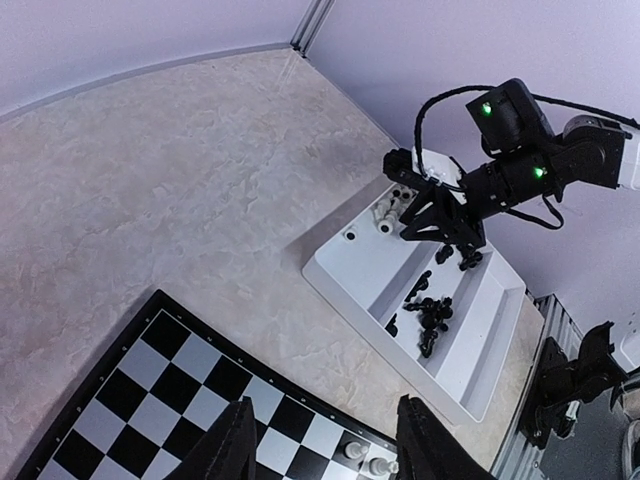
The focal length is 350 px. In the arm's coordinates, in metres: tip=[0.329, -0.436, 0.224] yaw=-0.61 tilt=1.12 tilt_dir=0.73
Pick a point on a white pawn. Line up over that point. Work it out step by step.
White pawn: pixel (354, 450)
Where the gripper would land: (214, 438)
Offset right in the image: about 0.120 m
Offset up in the image: about -0.006 m
Image right, in the arm's axes = (cos(yaw), sin(yaw)) = (cos(-0.61), sin(-0.61)) = (0.820, -0.573)
Image up, in the arm's axes = (-sin(yaw), cos(yaw)) = (0.573, 0.820)
Move = offset right * image right + offset up * image up = 0.120 * (0.820, -0.573) + (-0.006) * (0.573, 0.820) = (0.095, -0.074) m
Goal = tip + move = (0.329, -0.436) + (0.095, -0.074) = (0.424, -0.510) m
Length of the move = sqrt(0.095^2 + (-0.074)^2) = 0.120 m
Lined up before the move (within 0.02 m)? 0.120 >= 0.02, so no
